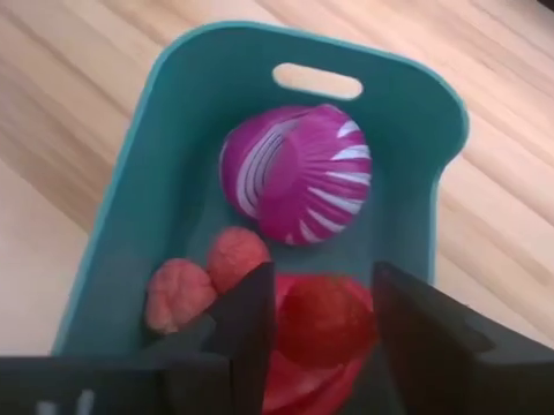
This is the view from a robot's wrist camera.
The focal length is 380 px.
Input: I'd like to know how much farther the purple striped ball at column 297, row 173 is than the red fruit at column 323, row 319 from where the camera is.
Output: Around 3.3 centimeters.
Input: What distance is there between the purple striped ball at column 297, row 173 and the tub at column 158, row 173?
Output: Around 4.9 centimeters.
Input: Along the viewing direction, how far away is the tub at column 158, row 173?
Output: Around 13.5 centimeters.
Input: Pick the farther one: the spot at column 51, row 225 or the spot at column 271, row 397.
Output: The spot at column 51, row 225.
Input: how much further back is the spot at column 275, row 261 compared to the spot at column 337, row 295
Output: Around 5.8 centimeters.
